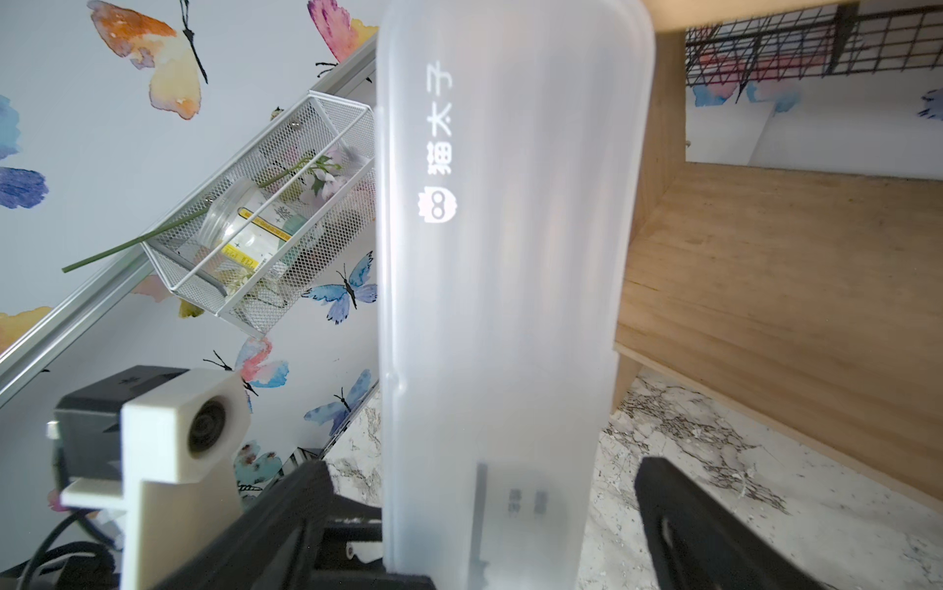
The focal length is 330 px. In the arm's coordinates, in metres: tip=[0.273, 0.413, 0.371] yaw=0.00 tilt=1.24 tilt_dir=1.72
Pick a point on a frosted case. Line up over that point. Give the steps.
Frosted case: pixel (510, 255)
Going straight down, the gripper lands at: (580, 553)
Gap right in the picture ≈ 0.026 m, ignoring height (the point only appears left of the landing spot because of the viewpoint)
Gap up in the picture ≈ 0.043 m
Picture right, in the arm's axes = (cos(yaw), sin(yaw)) = (cos(0.00), sin(0.00)) = (1.000, 0.000)
Picture up, in the arm's axes = (-sin(yaw), cos(yaw)) = (0.000, 1.000)
Move = gap right * picture right + gap up * picture up = 0.026 * (1.000, 0.000) + 0.043 * (0.000, 1.000) = (0.026, 0.043) m
New position = tip + move = (0.273, 0.413) + (0.026, 0.043) = (0.299, 0.456) m
Distance to move = sqrt(0.026^2 + 0.043^2) = 0.050 m
Already lined up (within 0.02 m)? 0.050 >= 0.02, so no
